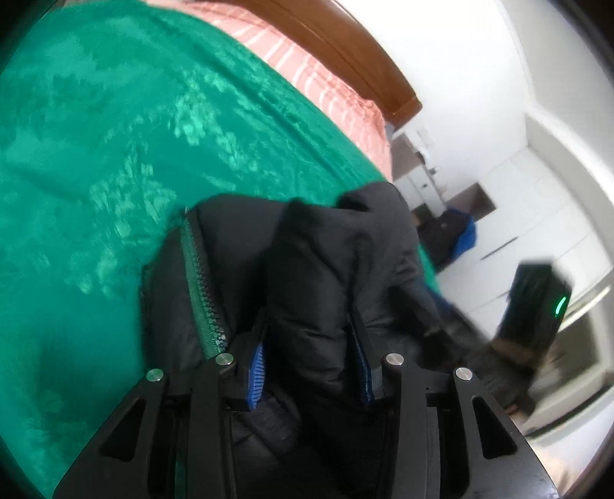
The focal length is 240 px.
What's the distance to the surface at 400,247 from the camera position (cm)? 12.0 cm
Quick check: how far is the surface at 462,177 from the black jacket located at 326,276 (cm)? 298.4 cm
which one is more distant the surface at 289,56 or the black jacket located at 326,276 the surface at 289,56
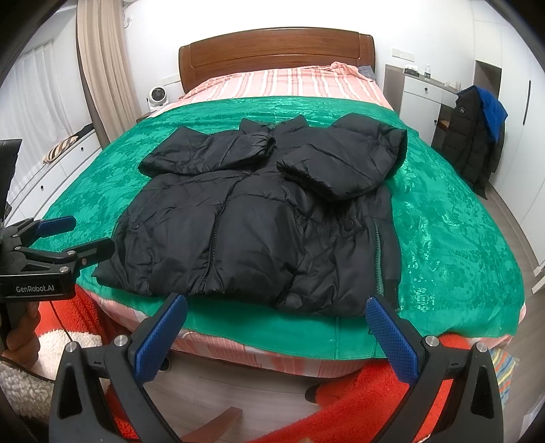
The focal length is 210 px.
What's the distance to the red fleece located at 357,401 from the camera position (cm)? 18.2 cm
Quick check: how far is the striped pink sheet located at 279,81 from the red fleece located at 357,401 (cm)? 171.5 cm
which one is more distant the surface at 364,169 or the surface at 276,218 the surface at 364,169
